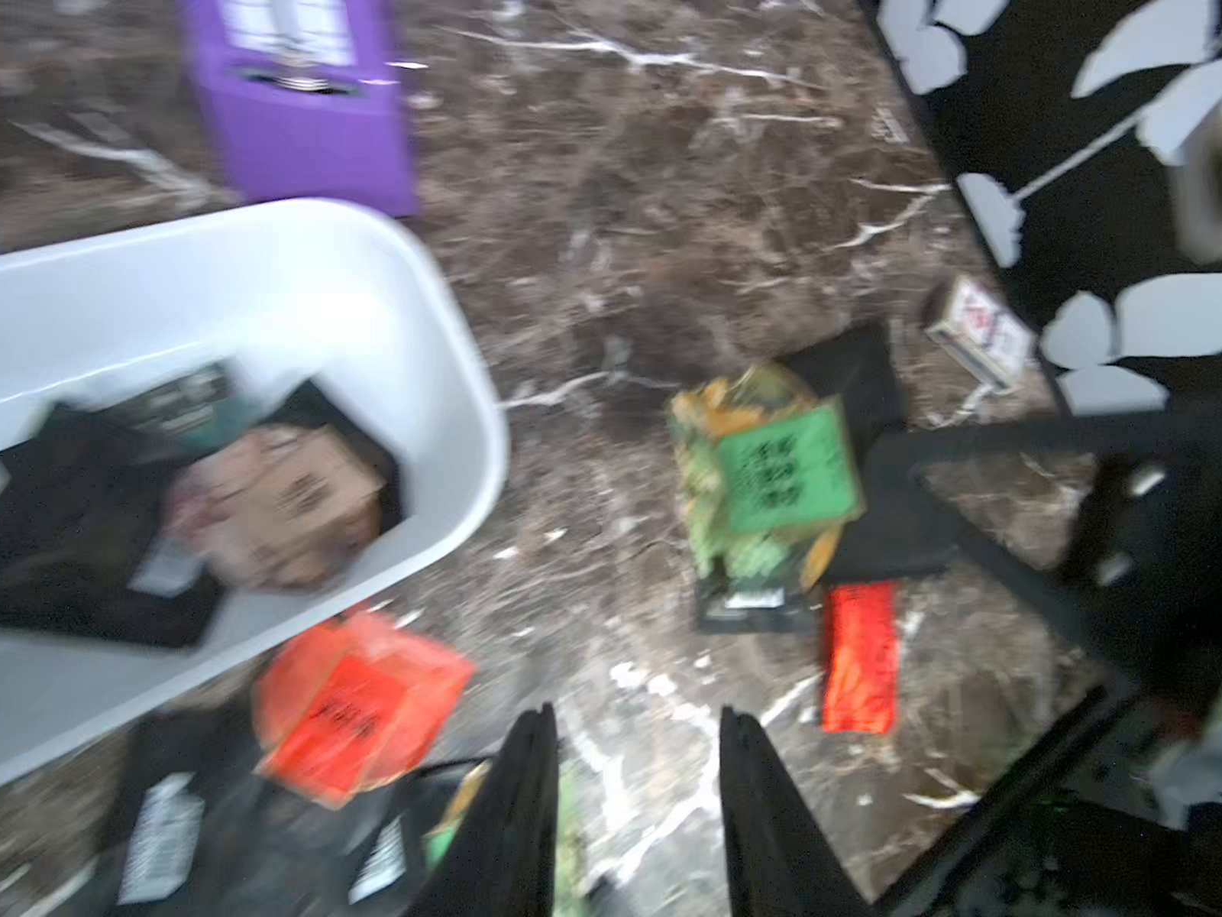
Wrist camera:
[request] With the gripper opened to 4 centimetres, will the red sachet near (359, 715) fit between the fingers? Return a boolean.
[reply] false
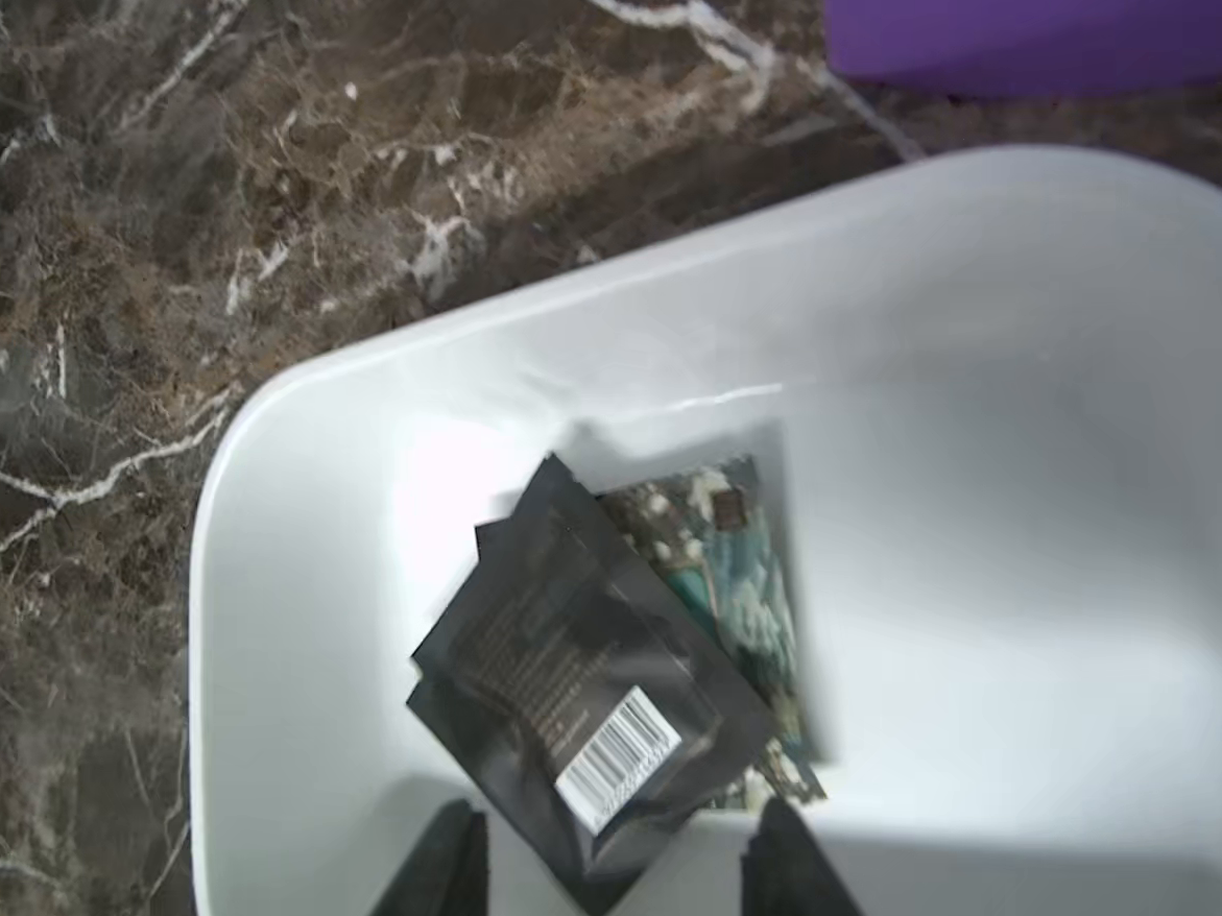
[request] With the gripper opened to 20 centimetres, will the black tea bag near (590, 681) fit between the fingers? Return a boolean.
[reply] true
